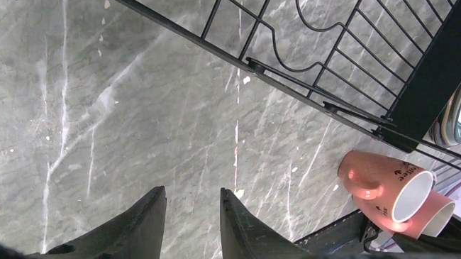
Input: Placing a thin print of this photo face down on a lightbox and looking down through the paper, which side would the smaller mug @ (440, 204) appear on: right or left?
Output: Left.
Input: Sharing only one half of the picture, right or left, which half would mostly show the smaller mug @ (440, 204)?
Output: Right.
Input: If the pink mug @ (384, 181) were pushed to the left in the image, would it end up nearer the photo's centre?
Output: Yes.
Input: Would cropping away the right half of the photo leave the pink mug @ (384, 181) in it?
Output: No.
